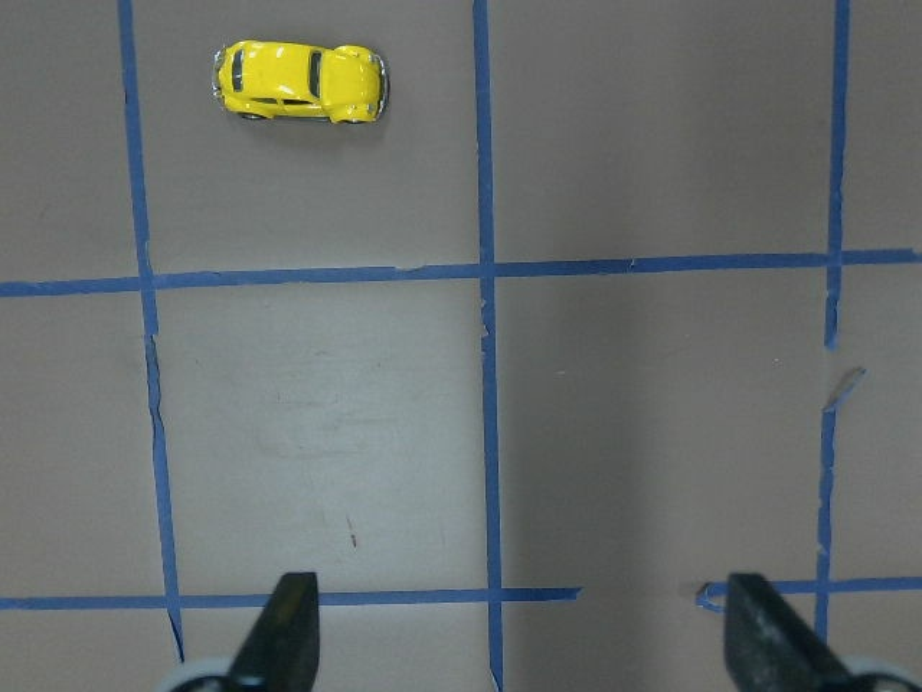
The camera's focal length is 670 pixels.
Please tell me how far I should go up or down in the tool frame to center on the yellow beetle car at x=264, y=78.
a. 20.1 centimetres down b. 20.1 centimetres up
=> b
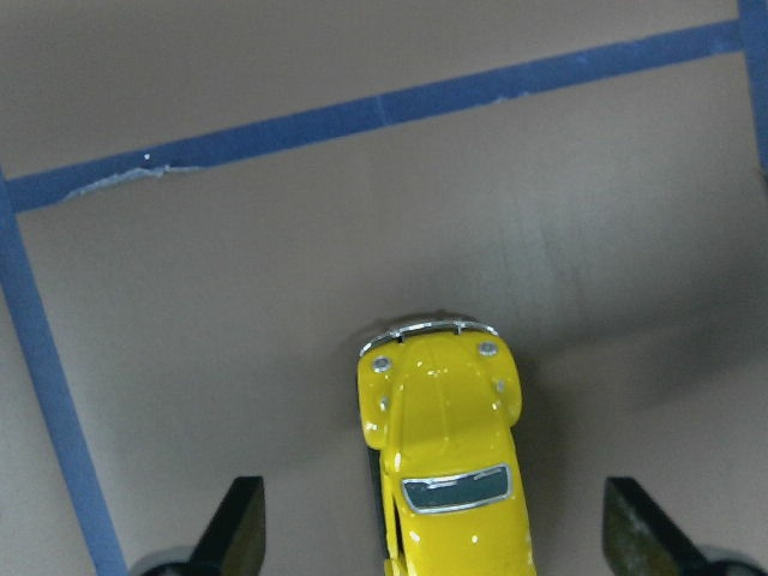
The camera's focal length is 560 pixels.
Please tell me how far I should go up or down in the tool frame to center on the yellow beetle car at x=438, y=383.
a. 3.2 centimetres up b. 3.2 centimetres down
=> a
